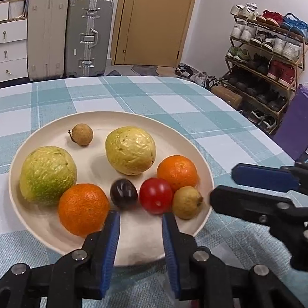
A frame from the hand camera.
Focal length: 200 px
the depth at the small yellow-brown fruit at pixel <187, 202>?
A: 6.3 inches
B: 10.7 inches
A: 6.3 inches
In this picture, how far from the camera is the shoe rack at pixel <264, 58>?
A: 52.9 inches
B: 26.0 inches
A: 52.9 inches
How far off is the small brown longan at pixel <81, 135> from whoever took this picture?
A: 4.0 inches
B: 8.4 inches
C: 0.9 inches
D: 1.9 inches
B: 8.4 inches
